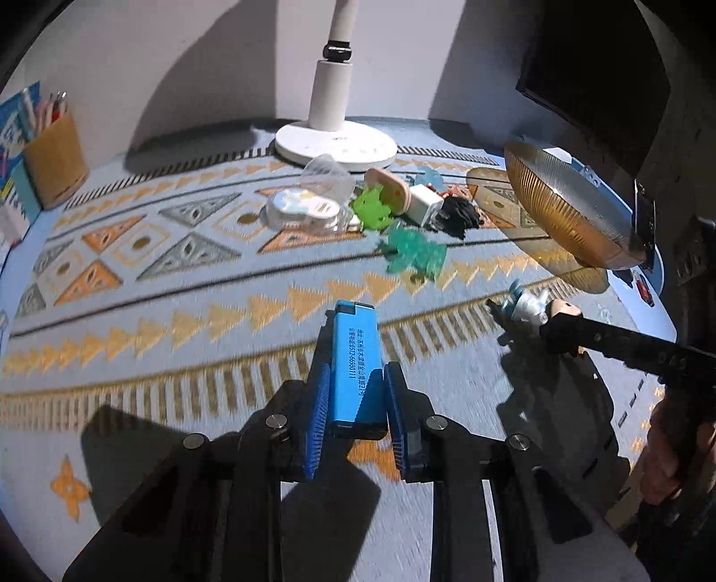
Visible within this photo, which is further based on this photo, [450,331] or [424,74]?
[424,74]

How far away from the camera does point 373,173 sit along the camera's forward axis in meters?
0.24

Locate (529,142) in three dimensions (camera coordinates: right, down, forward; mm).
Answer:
(392, -352, 451)

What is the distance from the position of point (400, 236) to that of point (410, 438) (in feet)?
0.52

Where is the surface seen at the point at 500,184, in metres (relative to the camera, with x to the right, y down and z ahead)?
(0.229, -0.180, 0.361)

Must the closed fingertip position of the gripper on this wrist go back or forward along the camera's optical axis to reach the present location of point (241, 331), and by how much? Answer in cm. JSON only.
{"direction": "forward", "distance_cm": 2.2}

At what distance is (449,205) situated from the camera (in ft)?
0.77

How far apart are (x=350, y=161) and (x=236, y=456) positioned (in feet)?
0.93

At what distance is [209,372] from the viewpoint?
0.438 feet

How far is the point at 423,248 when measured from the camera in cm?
19.9

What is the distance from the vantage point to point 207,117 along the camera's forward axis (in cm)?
29.6

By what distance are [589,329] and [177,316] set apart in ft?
0.86

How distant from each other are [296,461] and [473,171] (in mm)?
434

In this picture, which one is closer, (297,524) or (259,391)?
(297,524)

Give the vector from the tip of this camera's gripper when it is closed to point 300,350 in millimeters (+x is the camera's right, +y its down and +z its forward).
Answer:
(-31, -6, 22)

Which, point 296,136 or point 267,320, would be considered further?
point 296,136

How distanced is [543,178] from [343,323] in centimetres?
47.4

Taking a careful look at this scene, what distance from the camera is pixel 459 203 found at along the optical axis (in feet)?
0.76

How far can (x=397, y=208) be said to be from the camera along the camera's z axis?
23.5 centimetres

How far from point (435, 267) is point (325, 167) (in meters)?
0.13

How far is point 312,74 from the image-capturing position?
0.30 meters

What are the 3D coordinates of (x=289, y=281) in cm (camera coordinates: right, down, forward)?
(-4.4, -1.2, 18.1)

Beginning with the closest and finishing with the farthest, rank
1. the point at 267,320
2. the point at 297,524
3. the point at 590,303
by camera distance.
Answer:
1. the point at 297,524
2. the point at 267,320
3. the point at 590,303

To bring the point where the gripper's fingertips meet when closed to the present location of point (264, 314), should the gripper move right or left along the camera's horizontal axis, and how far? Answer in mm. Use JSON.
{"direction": "left", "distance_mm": 55}

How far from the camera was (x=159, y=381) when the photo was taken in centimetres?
12.3

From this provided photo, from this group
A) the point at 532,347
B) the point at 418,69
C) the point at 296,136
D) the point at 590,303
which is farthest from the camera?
the point at 418,69

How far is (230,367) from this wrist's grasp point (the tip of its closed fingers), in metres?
0.07
